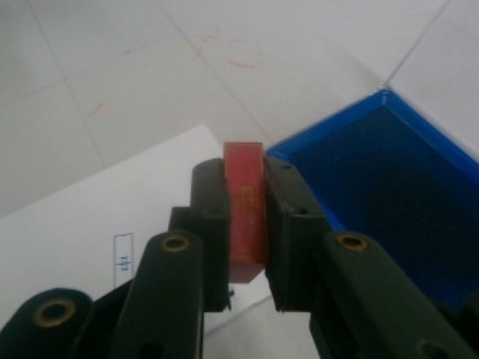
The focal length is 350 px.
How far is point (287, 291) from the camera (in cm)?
7.7
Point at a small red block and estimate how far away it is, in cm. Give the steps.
Location: (245, 209)
Edges: (243, 142), (248, 281)
Apparent span = sqrt((248 - 243)**2 + (281 - 142)**2) = 139 px
Actual span ~ 4.0 cm
Depth = focal length * actual span / apparent span = 350 * 4.0 / 139 = 10.1 cm
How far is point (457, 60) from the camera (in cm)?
22.7
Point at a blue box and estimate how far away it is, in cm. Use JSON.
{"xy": [426, 193], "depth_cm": 16.4}
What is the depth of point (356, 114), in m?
0.190
